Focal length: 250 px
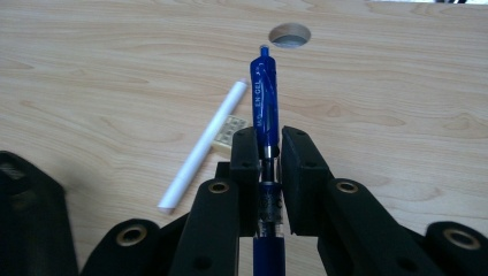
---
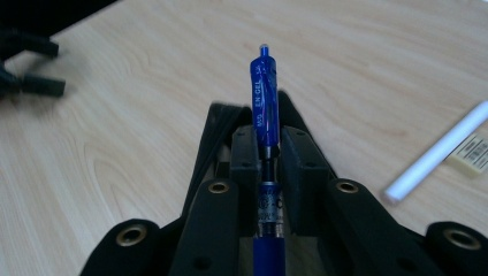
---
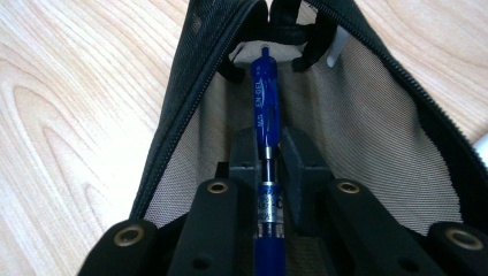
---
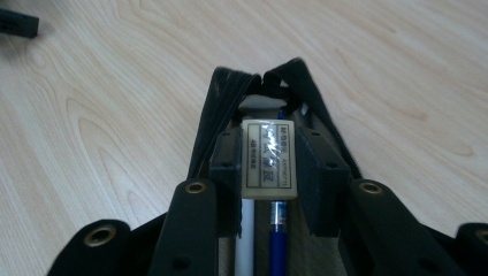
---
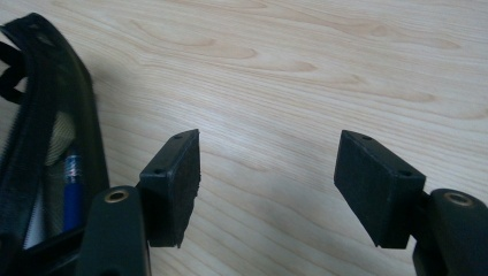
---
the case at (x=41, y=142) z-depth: 10.5 cm
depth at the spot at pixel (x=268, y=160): 16.2 cm
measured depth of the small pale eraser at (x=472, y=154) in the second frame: 19.7 cm
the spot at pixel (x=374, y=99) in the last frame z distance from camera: 17.7 cm
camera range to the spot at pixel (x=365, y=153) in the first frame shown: 20.2 cm
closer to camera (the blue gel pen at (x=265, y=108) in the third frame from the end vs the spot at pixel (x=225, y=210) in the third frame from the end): The spot at pixel (x=225, y=210) in the third frame from the end
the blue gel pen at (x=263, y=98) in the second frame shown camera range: 10.9 cm
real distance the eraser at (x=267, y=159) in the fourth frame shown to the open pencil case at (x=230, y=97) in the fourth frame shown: 5.7 cm
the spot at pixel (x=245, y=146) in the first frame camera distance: 8.9 cm
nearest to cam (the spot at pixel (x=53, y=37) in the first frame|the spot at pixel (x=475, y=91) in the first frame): The spot at pixel (x=475, y=91) in the first frame
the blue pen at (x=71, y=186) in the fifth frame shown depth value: 15.6 cm
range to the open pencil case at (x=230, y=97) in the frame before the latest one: 14.9 cm
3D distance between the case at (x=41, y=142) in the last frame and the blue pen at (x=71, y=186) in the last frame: 6.2 cm
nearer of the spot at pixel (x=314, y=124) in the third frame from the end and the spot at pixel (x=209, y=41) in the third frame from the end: The spot at pixel (x=209, y=41) in the third frame from the end
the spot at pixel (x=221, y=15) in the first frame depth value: 34.2 cm
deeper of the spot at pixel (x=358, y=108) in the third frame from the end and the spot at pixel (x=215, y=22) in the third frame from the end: The spot at pixel (x=358, y=108) in the third frame from the end
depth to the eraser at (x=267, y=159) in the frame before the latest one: 10.6 cm
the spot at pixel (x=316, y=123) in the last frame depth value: 17.2 cm
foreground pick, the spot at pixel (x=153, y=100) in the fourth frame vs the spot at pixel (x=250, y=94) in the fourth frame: The spot at pixel (x=250, y=94) in the fourth frame
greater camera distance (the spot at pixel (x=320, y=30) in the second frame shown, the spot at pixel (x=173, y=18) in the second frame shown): The spot at pixel (x=173, y=18) in the second frame shown
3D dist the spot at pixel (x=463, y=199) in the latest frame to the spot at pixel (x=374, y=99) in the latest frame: 12.4 cm
